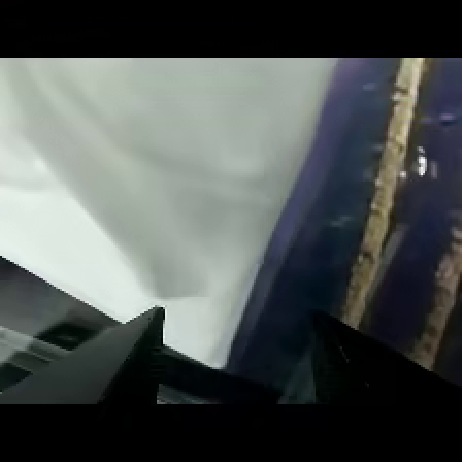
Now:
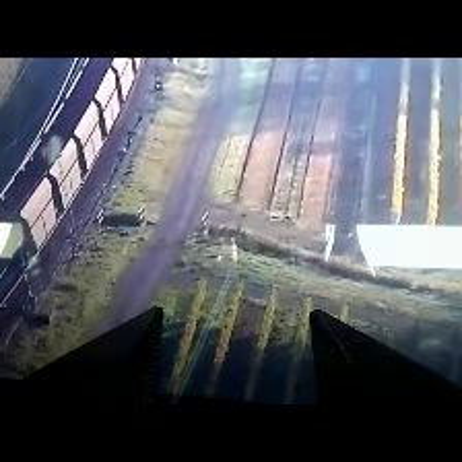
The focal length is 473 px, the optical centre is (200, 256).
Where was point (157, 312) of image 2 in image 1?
on the gripper
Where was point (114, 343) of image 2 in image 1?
on the gripper
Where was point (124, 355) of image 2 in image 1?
on the gripper
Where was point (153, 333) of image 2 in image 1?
on the gripper
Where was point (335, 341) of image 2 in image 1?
on the gripper
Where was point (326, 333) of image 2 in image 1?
on the gripper
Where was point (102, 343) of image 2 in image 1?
on the gripper
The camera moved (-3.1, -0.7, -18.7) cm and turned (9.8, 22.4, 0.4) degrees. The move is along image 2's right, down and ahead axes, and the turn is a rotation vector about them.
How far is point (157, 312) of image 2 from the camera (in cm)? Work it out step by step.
In image 1: it moves with the camera, so can't triangulate
Estimated depth ≈ 15.9 cm
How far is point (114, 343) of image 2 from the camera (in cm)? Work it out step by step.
In image 1: it moves with the camera, so can't triangulate
Estimated depth ≈ 12.9 cm
